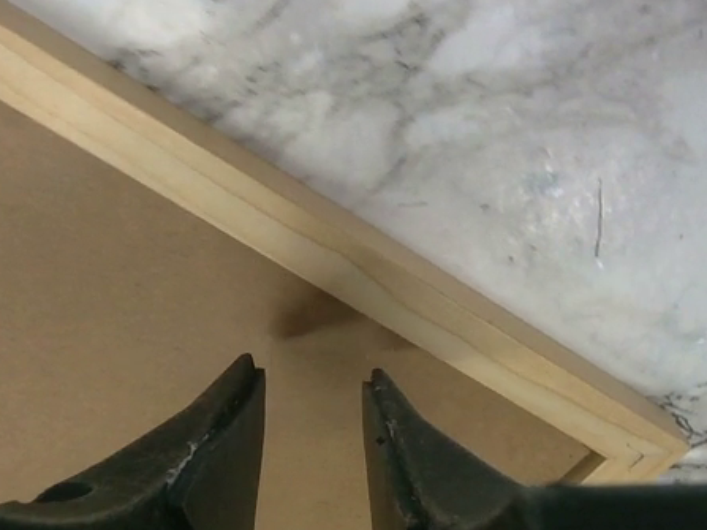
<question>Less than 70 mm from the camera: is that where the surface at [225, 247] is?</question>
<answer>no</answer>
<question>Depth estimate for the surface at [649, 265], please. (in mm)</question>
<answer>158 mm</answer>
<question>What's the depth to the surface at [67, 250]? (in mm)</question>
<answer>163 mm</answer>
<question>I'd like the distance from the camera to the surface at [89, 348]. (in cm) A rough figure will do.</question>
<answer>18 cm</answer>
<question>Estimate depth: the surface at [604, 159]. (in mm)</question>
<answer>148 mm</answer>
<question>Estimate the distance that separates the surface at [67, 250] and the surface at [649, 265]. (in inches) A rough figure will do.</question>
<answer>6 in</answer>
